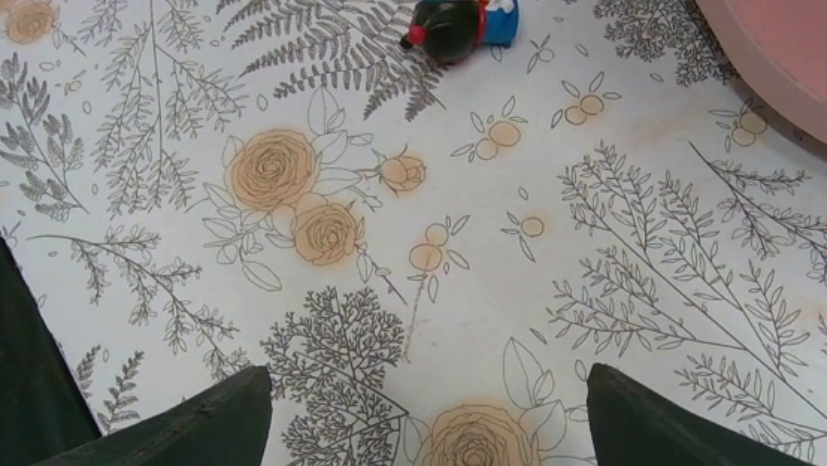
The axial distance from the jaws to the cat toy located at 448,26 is 6 inches.
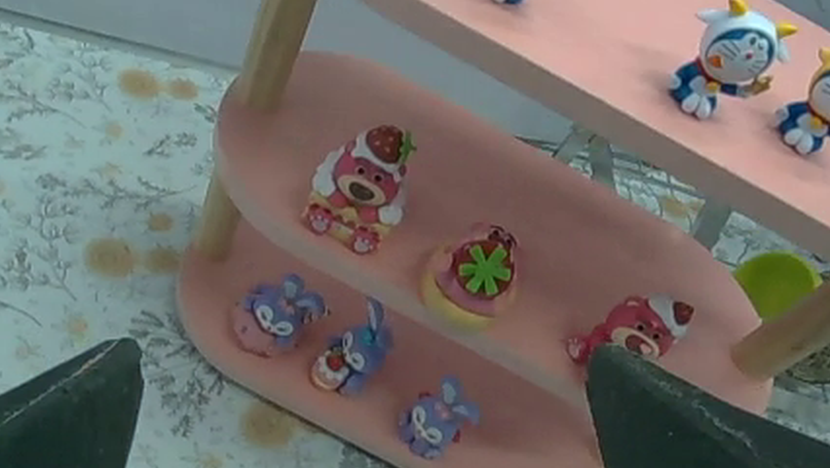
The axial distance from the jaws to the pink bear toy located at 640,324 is 6 inches.
